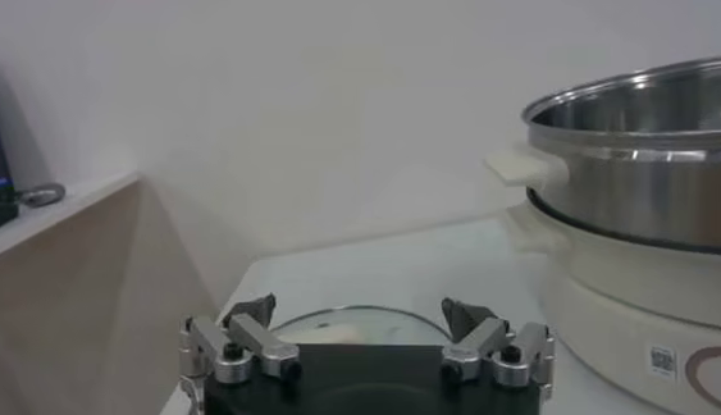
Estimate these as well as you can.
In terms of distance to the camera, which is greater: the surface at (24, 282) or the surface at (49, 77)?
The surface at (24, 282).
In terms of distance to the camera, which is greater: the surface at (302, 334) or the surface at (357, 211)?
The surface at (357, 211).
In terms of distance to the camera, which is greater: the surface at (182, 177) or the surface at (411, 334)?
The surface at (182, 177).
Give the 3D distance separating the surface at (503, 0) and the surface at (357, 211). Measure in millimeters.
405 millimeters.
